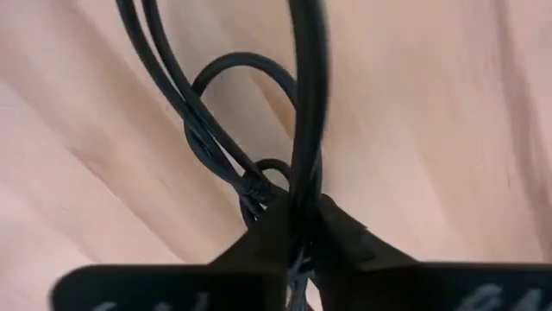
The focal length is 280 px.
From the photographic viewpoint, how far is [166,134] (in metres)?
0.127

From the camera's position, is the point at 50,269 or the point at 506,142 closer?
the point at 506,142

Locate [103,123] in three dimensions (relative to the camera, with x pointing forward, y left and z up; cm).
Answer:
(12.5, 7.7, 1.5)

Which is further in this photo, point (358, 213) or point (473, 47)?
point (358, 213)

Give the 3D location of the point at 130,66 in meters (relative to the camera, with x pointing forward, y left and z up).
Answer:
(0.116, 0.060, 0.037)

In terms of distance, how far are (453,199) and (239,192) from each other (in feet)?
0.348

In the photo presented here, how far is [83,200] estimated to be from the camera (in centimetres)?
14.2

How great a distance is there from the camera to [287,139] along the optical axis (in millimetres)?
128

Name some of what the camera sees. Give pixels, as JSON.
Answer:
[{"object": "black cable", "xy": [297, 130]}]

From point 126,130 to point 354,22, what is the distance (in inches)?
4.24

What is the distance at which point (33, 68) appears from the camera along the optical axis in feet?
0.382

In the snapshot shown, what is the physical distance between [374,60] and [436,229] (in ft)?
0.311

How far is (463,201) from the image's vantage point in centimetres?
13.9

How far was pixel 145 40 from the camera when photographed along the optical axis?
10.5cm

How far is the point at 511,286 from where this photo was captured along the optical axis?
3.6cm

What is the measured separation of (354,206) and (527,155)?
82 mm

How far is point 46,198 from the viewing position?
0.465ft

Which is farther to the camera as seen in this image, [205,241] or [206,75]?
[205,241]
